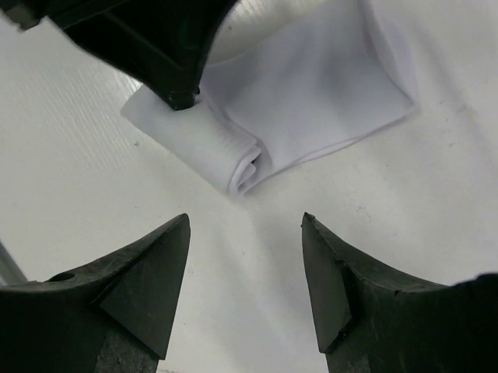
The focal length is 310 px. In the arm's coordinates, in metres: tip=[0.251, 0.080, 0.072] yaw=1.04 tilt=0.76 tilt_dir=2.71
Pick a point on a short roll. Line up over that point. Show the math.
Short roll: pixel (214, 148)
Spot straight below the gripper: (256, 200)
Error right in the image ≈ -0.023 m
Error up in the image ≈ 0.036 m
Image right, in the arm's axes = (cos(yaw), sin(yaw)) = (cos(1.04), sin(1.04)) = (0.506, 0.862)
Image up, in the arm's axes = (-sin(yaw), cos(yaw)) = (-0.862, 0.506)
Move = error right × image right + error up × image up = -0.023 × (0.506, 0.862) + 0.036 × (-0.862, 0.506) = (-0.043, -0.002) m
Target = tip + move = (0.251, 0.080) + (-0.043, -0.002) = (0.208, 0.078) m
Length of the move = √((-0.043)² + (-0.002)²) = 0.043 m
Lined up before the move (within 0.02 m)? 0.043 ≥ 0.02, so no
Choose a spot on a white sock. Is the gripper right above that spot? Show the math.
White sock: pixel (311, 85)
Spot straight below the gripper: (256, 200)
Error right in the image ≈ 0.036 m
Error up in the image ≈ 0.077 m
Image right, in the arm's axes = (cos(yaw), sin(yaw)) = (cos(1.04), sin(1.04)) = (0.506, 0.862)
Image up, in the arm's axes = (-sin(yaw), cos(yaw)) = (-0.862, 0.506)
Move = error right × image right + error up × image up = 0.036 × (0.506, 0.862) + 0.077 × (-0.862, 0.506) = (-0.048, 0.070) m
Target = tip + move = (0.251, 0.080) + (-0.048, 0.070) = (0.203, 0.150) m
Length of the move = √((-0.048)² + 0.070²) = 0.085 m
Lined up (within 0.02 m)? 0.085 ≥ 0.02, so no
